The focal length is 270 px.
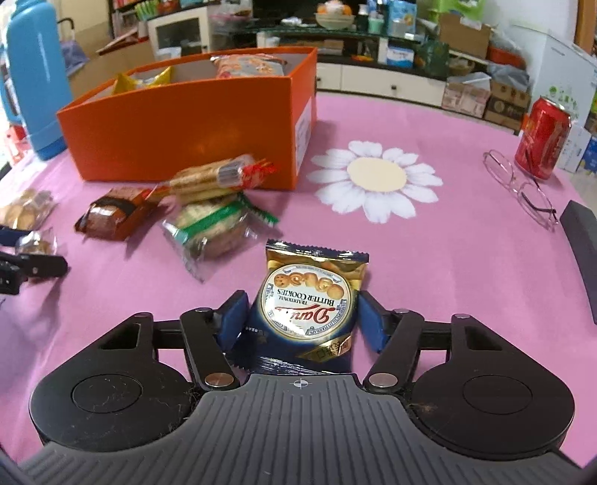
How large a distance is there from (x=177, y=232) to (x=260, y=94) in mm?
113

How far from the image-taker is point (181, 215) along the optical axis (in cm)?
19.6

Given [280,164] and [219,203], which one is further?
[280,164]

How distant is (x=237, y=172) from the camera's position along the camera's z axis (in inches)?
6.87

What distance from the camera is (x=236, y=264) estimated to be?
0.615 ft

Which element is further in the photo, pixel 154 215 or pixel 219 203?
pixel 154 215

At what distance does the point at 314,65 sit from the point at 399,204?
178mm

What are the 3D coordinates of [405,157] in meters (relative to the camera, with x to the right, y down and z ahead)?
(0.115, -0.088, 0.294)

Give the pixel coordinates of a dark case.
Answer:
(582, 250)

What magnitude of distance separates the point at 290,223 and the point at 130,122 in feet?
0.579

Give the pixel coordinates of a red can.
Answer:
[543,138]

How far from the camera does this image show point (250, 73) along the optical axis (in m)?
0.222

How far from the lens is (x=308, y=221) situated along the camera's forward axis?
0.715 ft

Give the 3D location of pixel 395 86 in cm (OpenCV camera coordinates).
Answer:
(47.6, -77.5, 125.8)

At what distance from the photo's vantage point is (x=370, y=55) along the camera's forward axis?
4.172ft

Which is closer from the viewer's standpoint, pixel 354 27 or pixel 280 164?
pixel 280 164

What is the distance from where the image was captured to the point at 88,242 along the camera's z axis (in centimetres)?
20.0

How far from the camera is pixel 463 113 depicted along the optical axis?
124.2cm

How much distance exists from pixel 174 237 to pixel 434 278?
0.185m
